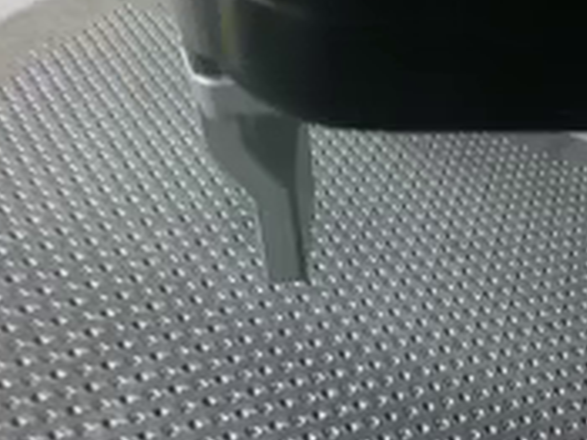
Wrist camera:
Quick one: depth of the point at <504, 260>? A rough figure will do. I'd estimate 77 cm.
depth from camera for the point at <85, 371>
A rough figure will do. It's roughly 58 cm from the lens.
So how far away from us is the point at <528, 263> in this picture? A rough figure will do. It's about 77 cm away.
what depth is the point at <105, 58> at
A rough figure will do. Maybe 90 cm.
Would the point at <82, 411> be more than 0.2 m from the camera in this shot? Yes
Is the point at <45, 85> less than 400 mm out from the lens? No
